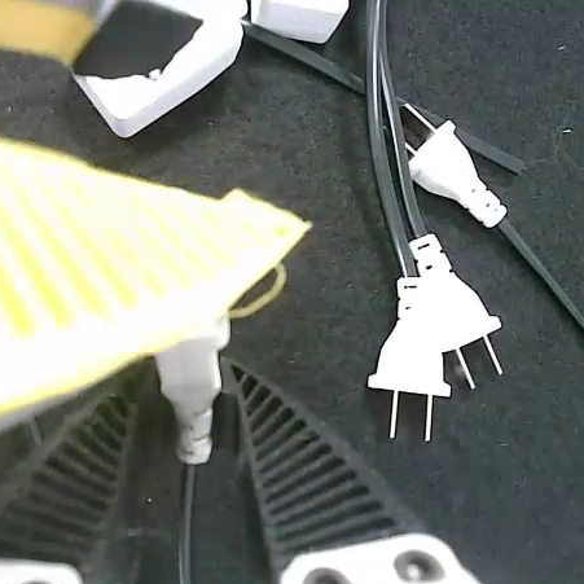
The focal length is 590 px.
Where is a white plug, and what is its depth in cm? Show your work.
Pixel: (193, 424)
Edges: (160, 382), (219, 392)
Apparent size = √((219 - 160)² + (392 - 382)²) = 60 px
True size ≈ 1.1 cm
Depth = focal length · true size / apparent size = 590 · 1.1 / 60 = 10.8 cm
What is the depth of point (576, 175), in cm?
23.0
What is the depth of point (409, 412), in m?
0.194
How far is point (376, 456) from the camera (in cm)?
18.9
